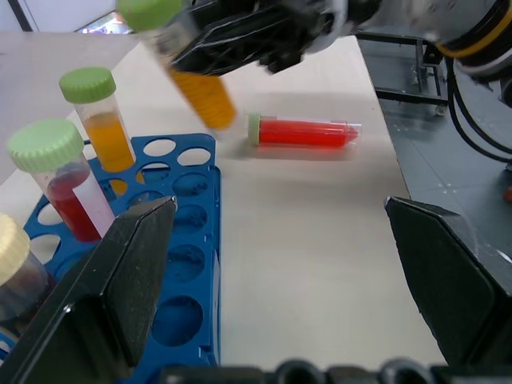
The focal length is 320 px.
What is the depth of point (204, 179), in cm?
25.1
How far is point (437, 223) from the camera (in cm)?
7.4
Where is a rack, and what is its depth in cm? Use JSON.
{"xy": [190, 265], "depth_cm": 19.9}
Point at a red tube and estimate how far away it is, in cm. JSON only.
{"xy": [303, 132], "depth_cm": 32.5}
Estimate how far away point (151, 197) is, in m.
0.24
